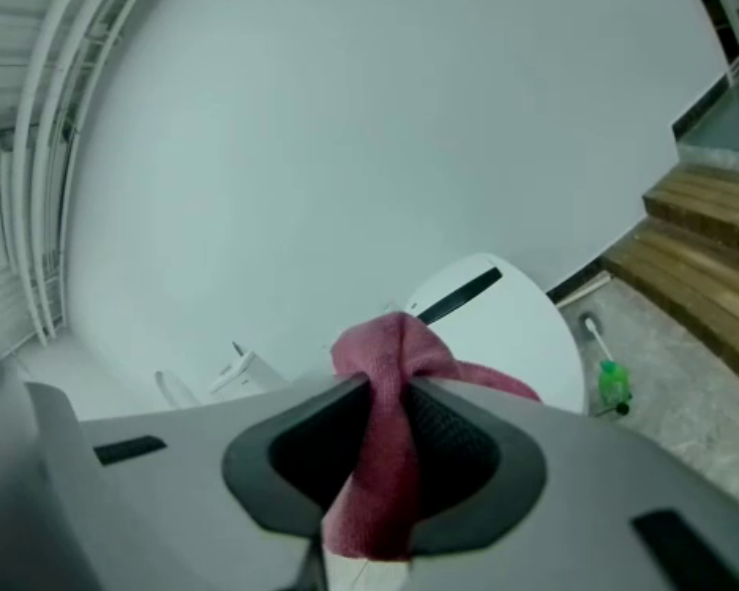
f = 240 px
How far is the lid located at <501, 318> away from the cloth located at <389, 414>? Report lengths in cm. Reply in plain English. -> The distance of the lid located at <501, 318> from the cloth located at <389, 414> is about 51.9 centimeters.
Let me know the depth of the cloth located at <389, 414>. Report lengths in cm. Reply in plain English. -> Along the camera's viewing axis, the cloth located at <389, 414> is 10.7 centimeters out.
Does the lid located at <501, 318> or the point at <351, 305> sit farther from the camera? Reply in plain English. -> From the camera's viewpoint, the farther of the lid located at <501, 318> and the point at <351, 305> is the point at <351, 305>.
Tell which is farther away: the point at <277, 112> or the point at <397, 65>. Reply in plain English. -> In this photo, of the point at <277, 112> and the point at <397, 65>, the more distant one is the point at <277, 112>.
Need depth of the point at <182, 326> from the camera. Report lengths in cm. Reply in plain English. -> From where the picture was taken, the point at <182, 326> is about 136.7 centimeters away.
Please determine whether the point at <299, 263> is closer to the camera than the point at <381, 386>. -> no
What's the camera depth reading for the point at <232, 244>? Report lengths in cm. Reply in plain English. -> From the lens, the point at <232, 244> is about 102.0 centimeters away.
